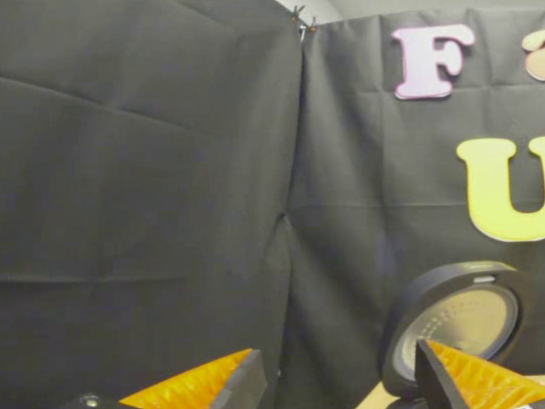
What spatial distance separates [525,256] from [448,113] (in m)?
0.530

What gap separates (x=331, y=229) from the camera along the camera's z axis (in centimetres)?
95.1

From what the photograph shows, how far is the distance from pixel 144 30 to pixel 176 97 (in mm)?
225

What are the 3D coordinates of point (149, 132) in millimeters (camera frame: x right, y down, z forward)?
(-289, -179, 681)

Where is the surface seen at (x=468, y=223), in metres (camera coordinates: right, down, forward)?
(0.515, 0.065, 0.737)

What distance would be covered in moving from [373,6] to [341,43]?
1901mm

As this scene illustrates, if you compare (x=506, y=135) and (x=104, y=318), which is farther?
(x=506, y=135)

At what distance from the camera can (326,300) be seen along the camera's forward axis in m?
0.946

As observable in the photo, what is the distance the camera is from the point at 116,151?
0.619 meters

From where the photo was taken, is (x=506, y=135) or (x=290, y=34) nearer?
(x=506, y=135)

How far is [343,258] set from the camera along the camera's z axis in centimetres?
92.7

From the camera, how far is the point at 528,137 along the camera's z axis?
2.163 feet

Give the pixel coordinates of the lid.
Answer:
[455, 321]

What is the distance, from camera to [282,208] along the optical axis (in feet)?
3.305

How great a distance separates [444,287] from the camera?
351 millimetres

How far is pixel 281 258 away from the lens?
98.3cm

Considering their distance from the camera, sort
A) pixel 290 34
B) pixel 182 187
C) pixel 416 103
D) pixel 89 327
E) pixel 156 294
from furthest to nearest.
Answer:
pixel 290 34 → pixel 416 103 → pixel 182 187 → pixel 156 294 → pixel 89 327

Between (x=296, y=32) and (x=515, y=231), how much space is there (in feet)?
3.826
